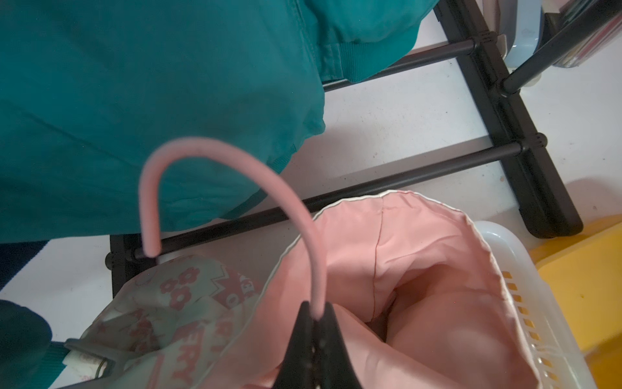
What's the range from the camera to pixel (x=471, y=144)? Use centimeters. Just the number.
32.7
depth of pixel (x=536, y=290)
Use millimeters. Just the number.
195
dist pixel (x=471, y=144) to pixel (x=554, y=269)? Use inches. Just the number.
7.3
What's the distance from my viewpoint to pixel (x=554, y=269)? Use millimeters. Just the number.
285
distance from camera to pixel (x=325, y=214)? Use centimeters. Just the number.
15.2
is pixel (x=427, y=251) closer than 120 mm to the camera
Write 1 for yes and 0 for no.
0
